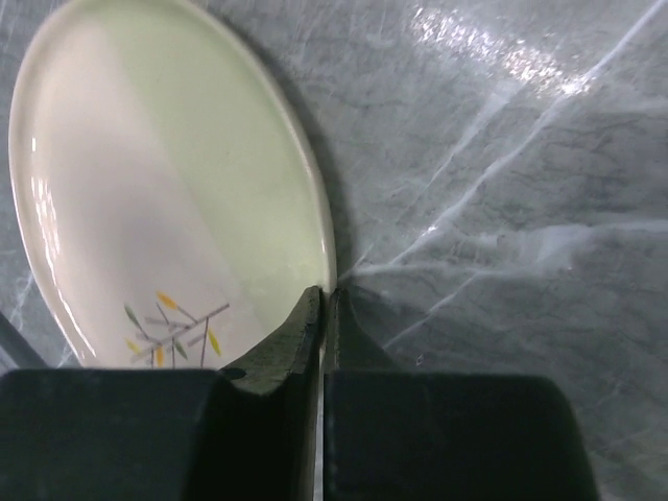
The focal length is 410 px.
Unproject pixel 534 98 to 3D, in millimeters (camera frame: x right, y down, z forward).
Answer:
(51, -40, 108)

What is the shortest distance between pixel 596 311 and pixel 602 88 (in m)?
0.059

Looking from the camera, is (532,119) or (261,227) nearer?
(532,119)

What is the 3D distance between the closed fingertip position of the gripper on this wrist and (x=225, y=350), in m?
0.072

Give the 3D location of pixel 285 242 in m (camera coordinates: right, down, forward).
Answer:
(-0.022, -0.002, 0.157)

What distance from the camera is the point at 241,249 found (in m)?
0.170

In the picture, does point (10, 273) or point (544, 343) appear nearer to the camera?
point (544, 343)

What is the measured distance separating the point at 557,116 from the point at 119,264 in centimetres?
21.1

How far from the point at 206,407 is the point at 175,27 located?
16.7cm

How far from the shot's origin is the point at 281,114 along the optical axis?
0.143 metres

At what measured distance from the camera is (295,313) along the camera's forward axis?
117 mm

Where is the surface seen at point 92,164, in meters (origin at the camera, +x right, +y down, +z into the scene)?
(-0.127, -0.043, 0.206)

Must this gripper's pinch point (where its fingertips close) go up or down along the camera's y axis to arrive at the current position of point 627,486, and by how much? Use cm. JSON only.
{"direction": "down", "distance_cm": 5.2}

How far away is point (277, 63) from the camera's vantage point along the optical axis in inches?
5.70

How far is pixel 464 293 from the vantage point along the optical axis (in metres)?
0.130

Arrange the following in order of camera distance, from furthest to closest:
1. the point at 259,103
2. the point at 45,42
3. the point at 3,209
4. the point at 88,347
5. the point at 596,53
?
the point at 3,209 → the point at 88,347 → the point at 45,42 → the point at 259,103 → the point at 596,53

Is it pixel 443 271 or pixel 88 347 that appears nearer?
pixel 443 271

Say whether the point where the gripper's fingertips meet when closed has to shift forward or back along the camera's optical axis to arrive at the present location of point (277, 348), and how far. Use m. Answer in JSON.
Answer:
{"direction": "back", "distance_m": 0.058}

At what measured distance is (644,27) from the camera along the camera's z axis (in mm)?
94

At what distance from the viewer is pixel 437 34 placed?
0.116m

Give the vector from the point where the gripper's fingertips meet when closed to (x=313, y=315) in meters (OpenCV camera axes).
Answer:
(-0.003, 0.000, -0.035)

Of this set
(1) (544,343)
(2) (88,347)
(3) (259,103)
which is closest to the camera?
(1) (544,343)

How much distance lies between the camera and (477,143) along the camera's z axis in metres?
0.118

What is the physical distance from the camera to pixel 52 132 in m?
0.214

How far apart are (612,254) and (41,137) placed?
0.878ft

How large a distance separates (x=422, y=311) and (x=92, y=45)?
0.184 meters

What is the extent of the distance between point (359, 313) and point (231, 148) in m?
0.080
